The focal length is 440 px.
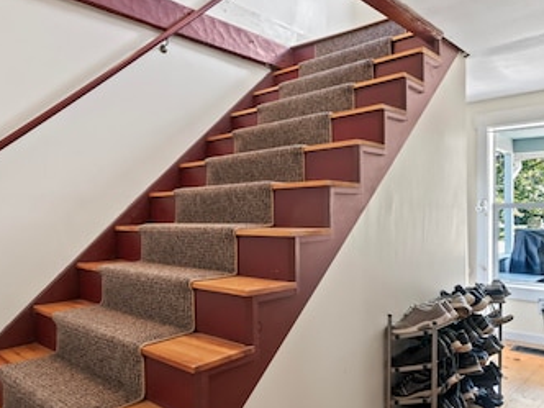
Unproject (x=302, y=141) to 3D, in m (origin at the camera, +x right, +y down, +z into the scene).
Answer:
(0.14, -0.31, 2.33)

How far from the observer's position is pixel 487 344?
8.36 feet

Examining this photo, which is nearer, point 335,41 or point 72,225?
point 72,225

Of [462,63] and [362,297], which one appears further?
[462,63]

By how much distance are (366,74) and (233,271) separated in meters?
1.45

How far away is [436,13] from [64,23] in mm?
1804

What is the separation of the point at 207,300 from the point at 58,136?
1154 millimetres

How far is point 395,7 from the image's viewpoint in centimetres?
217

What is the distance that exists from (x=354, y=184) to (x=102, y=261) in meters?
1.31

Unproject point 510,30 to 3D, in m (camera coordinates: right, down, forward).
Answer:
(1.24, -0.92, 2.62)

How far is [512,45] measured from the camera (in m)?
2.85

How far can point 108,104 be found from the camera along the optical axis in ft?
7.30

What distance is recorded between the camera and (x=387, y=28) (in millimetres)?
3000

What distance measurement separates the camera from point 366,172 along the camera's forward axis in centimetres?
193

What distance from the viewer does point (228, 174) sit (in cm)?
234

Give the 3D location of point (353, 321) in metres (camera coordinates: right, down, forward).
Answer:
(0.32, 0.50, 1.89)

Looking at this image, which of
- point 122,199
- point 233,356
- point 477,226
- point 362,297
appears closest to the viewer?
point 233,356

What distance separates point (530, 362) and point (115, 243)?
3166 millimetres

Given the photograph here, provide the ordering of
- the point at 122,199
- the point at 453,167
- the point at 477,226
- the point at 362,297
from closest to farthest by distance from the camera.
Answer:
1. the point at 362,297
2. the point at 122,199
3. the point at 453,167
4. the point at 477,226

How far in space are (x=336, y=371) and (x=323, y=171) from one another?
2.74 feet

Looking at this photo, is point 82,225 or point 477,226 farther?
point 477,226

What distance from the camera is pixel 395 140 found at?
2.15m

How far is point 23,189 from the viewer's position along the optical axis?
6.17 ft
